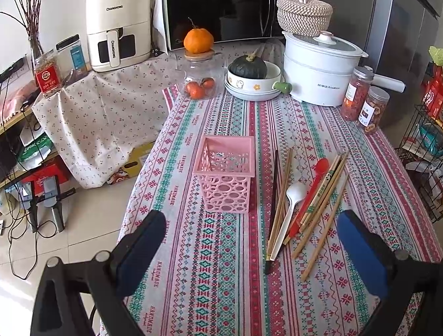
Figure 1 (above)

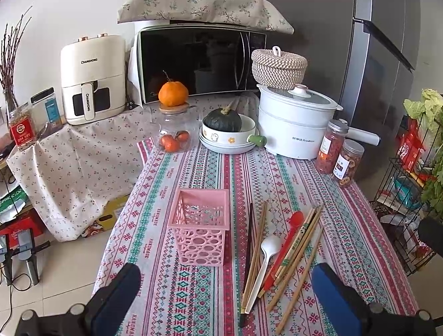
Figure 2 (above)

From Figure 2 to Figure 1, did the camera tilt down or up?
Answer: down
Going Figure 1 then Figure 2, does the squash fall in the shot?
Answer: yes
